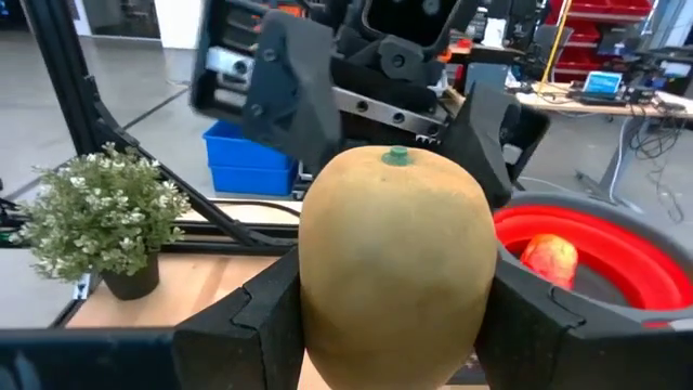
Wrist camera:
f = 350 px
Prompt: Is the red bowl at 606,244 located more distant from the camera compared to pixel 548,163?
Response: no

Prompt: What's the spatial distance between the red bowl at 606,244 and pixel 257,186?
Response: 7.3ft

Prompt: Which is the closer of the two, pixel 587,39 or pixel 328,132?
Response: pixel 328,132

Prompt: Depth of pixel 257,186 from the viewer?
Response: 8.0ft

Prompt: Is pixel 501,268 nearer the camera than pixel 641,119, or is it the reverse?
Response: pixel 501,268

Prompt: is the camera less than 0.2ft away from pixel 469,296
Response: no

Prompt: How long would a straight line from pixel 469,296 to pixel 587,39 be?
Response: 18.7ft

